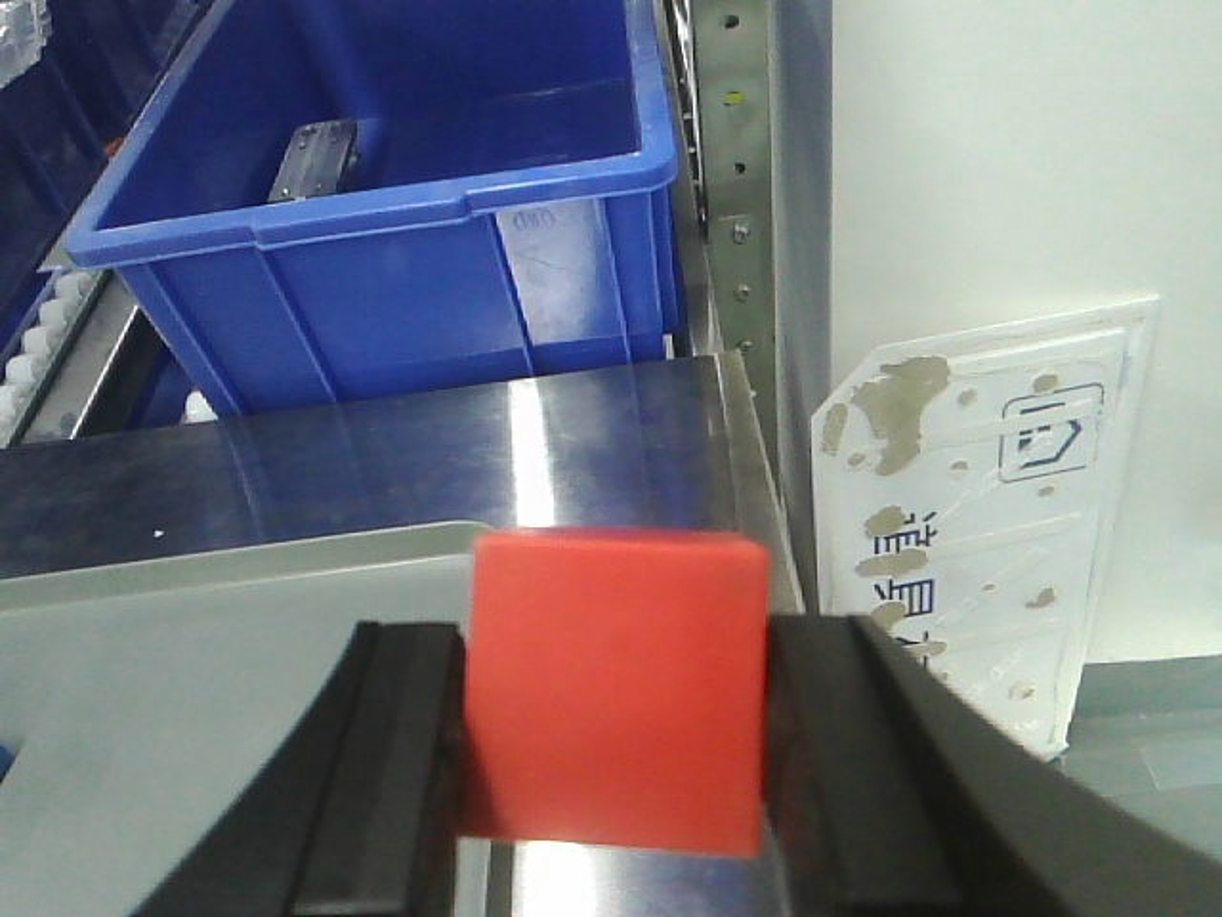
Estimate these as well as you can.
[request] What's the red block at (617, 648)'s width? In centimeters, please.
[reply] Best guess: 3.4 centimeters.
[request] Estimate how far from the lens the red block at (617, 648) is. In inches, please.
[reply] 4.3 inches, roughly.
